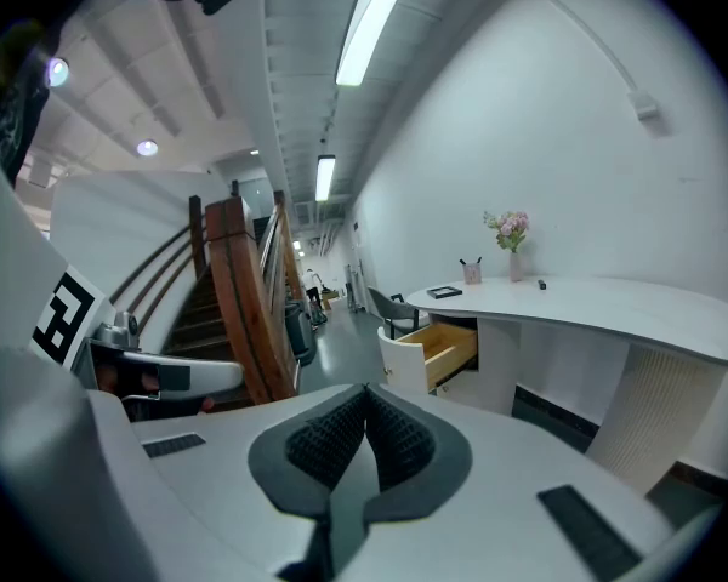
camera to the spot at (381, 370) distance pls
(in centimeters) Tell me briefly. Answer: The spot at (381, 370) is at a depth of 163.8 centimeters.
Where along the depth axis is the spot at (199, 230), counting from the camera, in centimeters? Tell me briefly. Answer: The distance from the camera to the spot at (199, 230) is 228.5 centimeters.
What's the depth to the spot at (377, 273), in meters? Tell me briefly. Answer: Seen from the camera, the spot at (377, 273) lies at a depth of 2.892 meters.
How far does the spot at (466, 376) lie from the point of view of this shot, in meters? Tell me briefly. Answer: Measured from the camera, the spot at (466, 376) is 0.640 meters away.
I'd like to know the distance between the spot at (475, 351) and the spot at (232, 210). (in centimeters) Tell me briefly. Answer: A string stretched from the spot at (475, 351) to the spot at (232, 210) would measure 107.4 centimeters.
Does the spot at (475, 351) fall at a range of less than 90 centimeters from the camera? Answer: Yes
